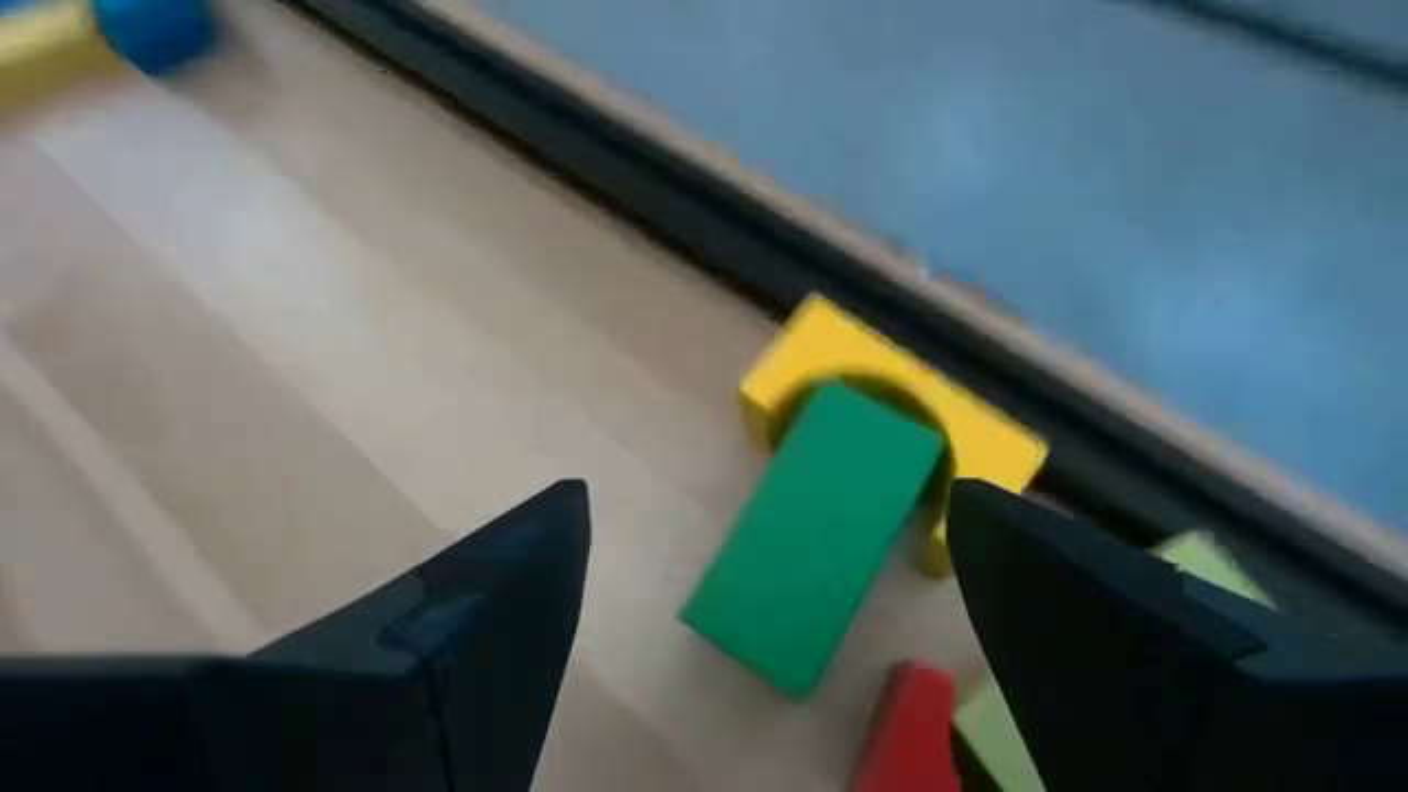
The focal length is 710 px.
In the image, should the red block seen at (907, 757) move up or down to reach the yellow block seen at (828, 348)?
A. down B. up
B. up
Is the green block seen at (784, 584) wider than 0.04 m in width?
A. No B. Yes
A. No
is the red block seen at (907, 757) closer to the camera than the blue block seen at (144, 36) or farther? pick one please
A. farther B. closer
B. closer
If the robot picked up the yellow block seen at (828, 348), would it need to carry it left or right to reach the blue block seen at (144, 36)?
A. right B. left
B. left
